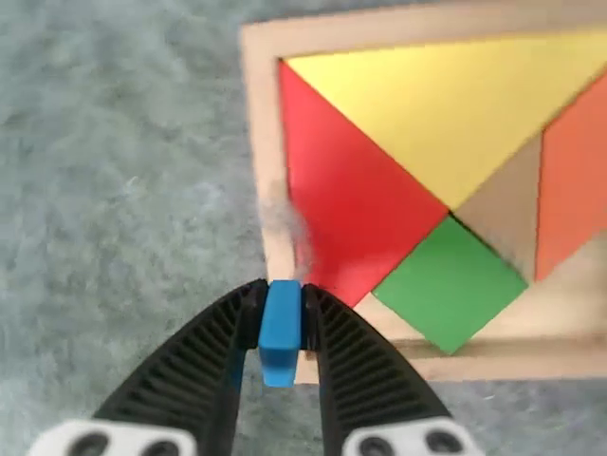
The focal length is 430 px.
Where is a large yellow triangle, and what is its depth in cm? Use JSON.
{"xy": [450, 108], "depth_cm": 12.4}
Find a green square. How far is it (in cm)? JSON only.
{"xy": [451, 284], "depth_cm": 13.8}
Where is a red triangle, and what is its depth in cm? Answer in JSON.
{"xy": [365, 211], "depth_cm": 13.4}
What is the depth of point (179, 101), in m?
0.141
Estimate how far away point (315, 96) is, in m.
0.127
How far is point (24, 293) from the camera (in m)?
0.171
